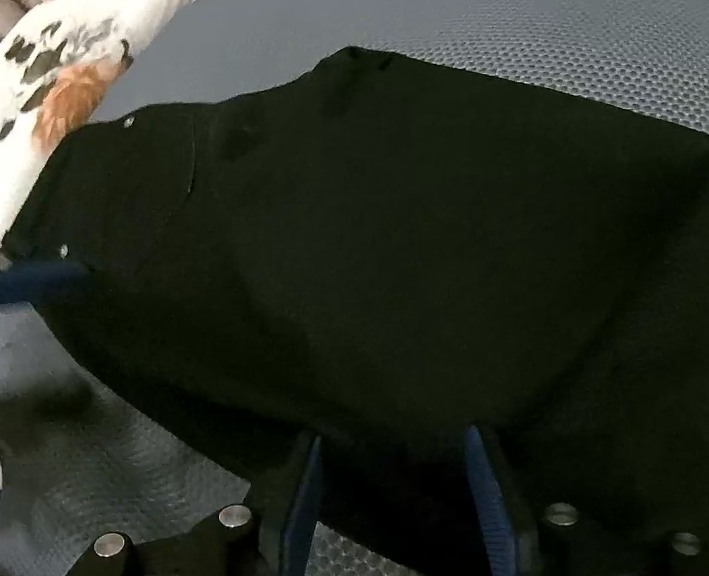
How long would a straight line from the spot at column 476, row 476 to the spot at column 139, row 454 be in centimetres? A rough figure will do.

16

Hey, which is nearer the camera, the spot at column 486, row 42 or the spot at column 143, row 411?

spot at column 143, row 411

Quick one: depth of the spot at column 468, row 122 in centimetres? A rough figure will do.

19

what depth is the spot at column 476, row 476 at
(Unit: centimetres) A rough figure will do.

10

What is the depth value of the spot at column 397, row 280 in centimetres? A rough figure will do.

16

